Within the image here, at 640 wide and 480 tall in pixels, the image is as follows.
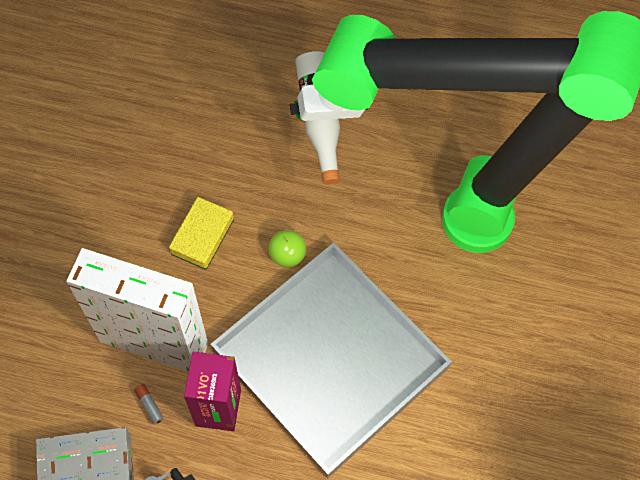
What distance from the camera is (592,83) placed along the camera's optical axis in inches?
54.05

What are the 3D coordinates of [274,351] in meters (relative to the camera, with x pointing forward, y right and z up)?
(1.840, -0.080, -0.196)

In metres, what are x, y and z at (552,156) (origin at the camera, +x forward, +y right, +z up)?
(1.610, 0.357, 0.128)

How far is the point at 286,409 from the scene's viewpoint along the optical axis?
5.899 ft

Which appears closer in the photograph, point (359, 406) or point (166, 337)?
point (166, 337)

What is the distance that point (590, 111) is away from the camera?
4.683ft

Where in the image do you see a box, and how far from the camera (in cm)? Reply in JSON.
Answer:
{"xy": [138, 309], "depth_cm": 159.2}

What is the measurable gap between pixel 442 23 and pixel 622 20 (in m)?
0.774

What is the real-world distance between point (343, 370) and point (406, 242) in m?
0.273

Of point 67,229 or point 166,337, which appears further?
point 67,229

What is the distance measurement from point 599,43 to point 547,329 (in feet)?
2.107

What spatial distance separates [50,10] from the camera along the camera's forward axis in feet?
7.004

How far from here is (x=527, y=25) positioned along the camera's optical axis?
7.001ft

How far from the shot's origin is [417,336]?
1838 millimetres

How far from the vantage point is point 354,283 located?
1895mm

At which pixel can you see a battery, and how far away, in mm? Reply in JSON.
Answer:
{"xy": [149, 404], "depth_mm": 1780}

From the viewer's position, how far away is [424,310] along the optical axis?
187.8cm

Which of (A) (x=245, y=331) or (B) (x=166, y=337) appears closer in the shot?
(B) (x=166, y=337)

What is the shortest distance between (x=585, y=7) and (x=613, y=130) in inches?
11.46
